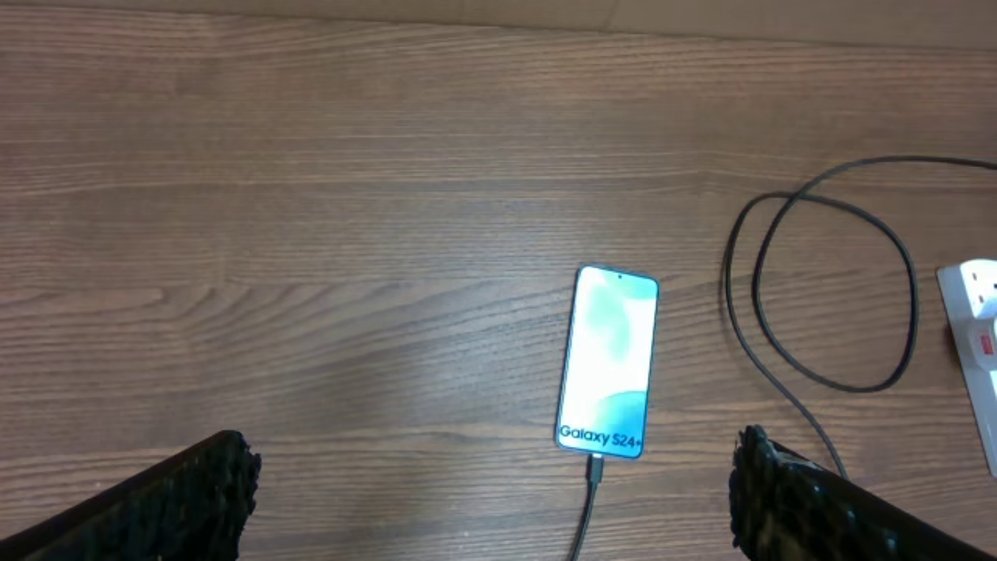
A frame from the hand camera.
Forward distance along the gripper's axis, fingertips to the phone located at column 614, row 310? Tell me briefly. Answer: 31.8 centimeters.
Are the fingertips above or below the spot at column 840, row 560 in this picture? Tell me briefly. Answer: The fingertips appear above the spot at column 840, row 560 in the picture.
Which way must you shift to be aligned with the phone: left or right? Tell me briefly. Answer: Right, as far as I can tell.
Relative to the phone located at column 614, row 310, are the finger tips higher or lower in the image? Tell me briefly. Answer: The finger tips are lower in the image.
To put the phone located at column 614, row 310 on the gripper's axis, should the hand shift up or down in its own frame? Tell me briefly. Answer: The gripper should go down.
